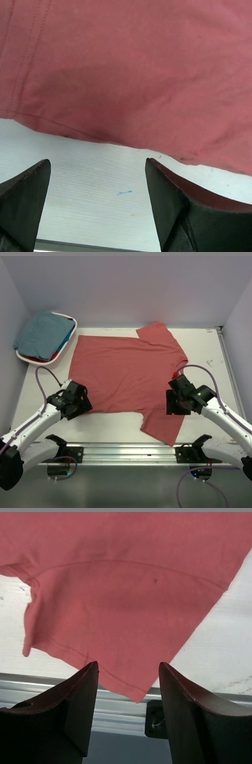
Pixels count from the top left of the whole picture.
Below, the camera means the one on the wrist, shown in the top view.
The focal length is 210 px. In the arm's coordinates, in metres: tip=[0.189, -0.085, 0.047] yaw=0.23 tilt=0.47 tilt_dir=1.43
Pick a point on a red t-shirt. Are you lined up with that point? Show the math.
Red t-shirt: at (96, 100)
Going straight down, the gripper lands at: (91, 138)
Error right in the image ≈ 0.004 m
Error up in the image ≈ 0.035 m
Image right, in the arm's axes = (cos(yaw), sin(yaw)) = (cos(0.23), sin(0.23)) = (0.974, 0.228)
Image up, in the arm's axes = (-sin(yaw), cos(yaw)) = (-0.228, 0.974)
Move = error right · image right + error up · image up = 0.004 · (0.974, 0.228) + 0.035 · (-0.228, 0.974) = (-0.004, 0.035) m
Goal = tip + move = (0.189, -0.085) + (-0.004, 0.035) = (0.185, -0.050) m
Distance to move = √((-0.004)² + 0.035²) = 0.035 m
Lined up (within 0.02 m)? 0.035 ≥ 0.02, so no
